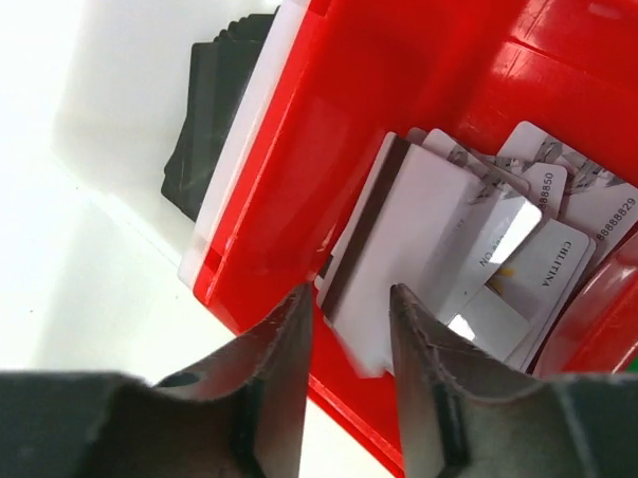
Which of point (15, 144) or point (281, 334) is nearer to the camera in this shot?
point (281, 334)

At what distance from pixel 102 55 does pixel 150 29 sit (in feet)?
0.086

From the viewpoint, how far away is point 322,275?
210 millimetres

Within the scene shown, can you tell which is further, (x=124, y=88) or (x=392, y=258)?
(x=124, y=88)

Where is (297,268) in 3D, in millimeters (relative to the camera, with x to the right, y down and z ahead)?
(-8, 12, 195)

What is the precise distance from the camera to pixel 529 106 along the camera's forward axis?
0.550 ft

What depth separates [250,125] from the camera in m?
0.151

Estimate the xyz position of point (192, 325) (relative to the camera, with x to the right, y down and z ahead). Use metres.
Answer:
(-0.077, 0.053, 0.287)

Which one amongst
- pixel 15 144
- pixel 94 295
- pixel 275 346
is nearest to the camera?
pixel 275 346

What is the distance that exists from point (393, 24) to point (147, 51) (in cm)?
13.5

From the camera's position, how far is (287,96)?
0.463ft

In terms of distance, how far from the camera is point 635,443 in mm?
29

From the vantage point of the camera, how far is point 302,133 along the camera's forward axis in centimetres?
15.2

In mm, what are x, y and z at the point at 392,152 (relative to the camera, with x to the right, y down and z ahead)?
(30, -35, 183)

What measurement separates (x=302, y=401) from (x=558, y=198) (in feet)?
0.374

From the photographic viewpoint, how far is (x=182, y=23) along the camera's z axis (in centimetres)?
23.3

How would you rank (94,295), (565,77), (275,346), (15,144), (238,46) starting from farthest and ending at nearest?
(15,144), (94,295), (238,46), (565,77), (275,346)

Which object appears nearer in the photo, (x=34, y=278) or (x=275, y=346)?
(x=275, y=346)

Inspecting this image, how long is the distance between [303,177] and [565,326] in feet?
0.344

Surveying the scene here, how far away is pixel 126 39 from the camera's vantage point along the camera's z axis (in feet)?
0.720

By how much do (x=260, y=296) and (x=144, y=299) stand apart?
154 millimetres

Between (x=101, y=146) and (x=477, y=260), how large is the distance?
0.193 meters

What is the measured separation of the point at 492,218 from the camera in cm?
16.6
